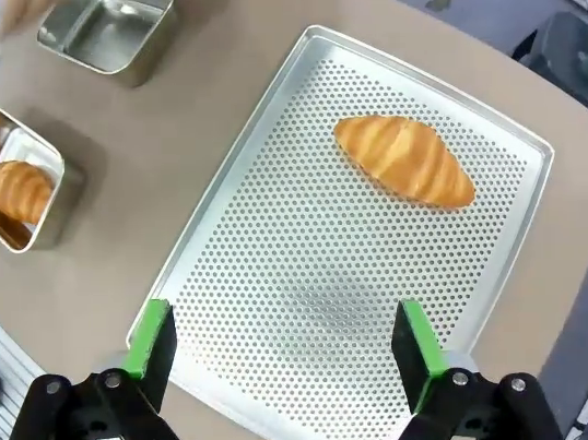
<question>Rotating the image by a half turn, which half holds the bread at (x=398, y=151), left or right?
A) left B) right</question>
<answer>A</answer>
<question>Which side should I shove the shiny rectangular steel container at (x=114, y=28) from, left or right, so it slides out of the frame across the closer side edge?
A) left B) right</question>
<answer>B</answer>
